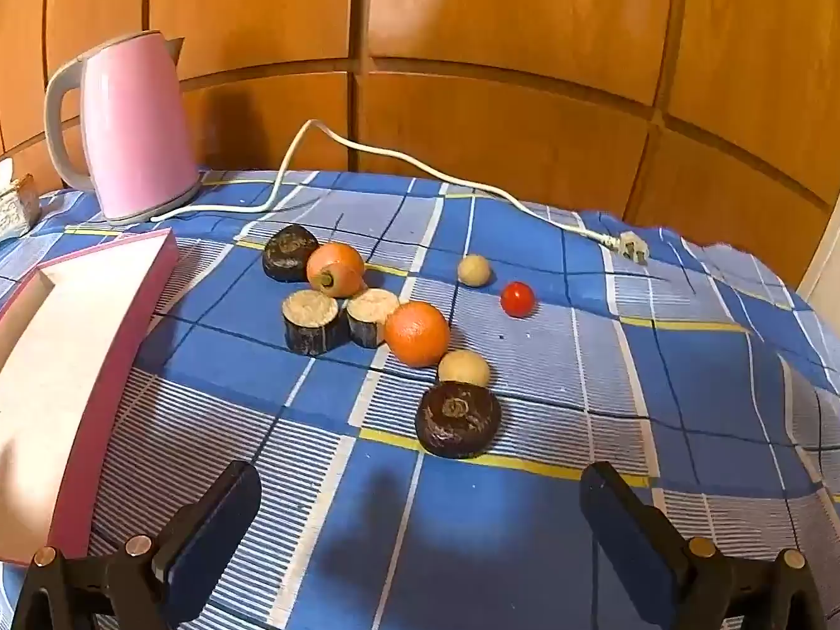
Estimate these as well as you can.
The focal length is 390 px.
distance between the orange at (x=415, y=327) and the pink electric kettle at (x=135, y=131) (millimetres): 394
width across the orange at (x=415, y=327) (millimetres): 38
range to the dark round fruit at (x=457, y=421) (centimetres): 17.8
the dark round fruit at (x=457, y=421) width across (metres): 0.040
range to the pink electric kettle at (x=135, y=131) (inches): 11.5
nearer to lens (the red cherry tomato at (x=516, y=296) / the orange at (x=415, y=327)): orange
